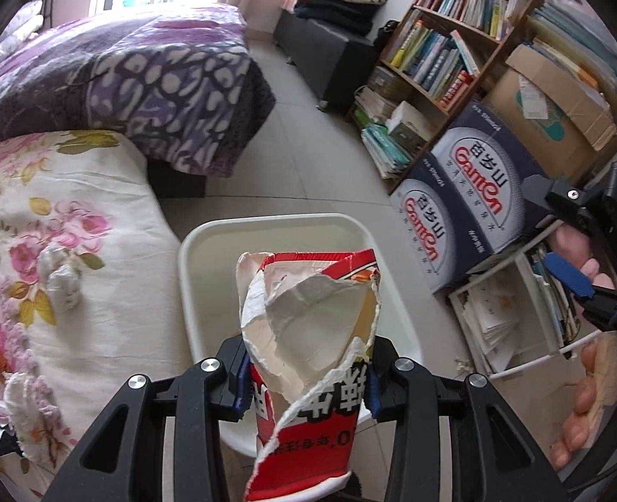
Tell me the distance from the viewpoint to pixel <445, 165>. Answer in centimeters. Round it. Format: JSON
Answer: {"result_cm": 62}
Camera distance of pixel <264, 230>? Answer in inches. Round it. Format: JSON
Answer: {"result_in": 11}
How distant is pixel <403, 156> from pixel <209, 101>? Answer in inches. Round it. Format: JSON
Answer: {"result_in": 26}
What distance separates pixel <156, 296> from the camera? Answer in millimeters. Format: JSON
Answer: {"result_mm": 185}
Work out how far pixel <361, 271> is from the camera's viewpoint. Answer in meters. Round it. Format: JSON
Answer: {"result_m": 0.09}
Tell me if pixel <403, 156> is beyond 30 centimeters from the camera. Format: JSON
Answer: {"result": true}
